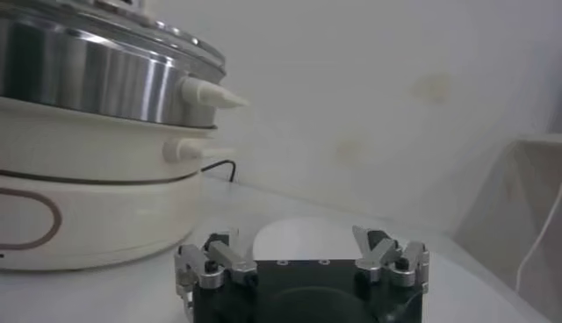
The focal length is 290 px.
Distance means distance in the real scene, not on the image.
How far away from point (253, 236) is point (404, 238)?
0.329m

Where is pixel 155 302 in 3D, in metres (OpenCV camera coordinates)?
(-0.114, 0.122, 0.257)

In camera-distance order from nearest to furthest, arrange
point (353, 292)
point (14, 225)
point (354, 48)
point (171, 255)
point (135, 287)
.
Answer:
point (353, 292), point (14, 225), point (135, 287), point (171, 255), point (354, 48)

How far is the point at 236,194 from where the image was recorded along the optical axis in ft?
2.070

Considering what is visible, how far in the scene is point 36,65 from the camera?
0.216 meters

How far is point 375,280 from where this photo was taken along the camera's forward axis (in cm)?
15.1

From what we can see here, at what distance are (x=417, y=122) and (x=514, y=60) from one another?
0.230 m

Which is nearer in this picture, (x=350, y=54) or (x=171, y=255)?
(x=171, y=255)

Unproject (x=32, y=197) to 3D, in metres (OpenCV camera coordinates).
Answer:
(-0.200, 0.026, 0.229)

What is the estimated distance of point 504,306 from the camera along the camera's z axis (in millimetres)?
358

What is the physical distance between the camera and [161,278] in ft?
0.951

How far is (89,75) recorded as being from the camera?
23.1 cm

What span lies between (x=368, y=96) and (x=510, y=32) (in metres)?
0.315

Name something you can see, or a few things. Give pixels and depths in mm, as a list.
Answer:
- steamer [88, 80]: 231 mm

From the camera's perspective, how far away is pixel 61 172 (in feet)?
0.774

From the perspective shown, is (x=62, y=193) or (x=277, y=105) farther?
(x=277, y=105)

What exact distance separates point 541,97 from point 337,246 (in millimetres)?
566

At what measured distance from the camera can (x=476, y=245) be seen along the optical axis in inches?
26.82
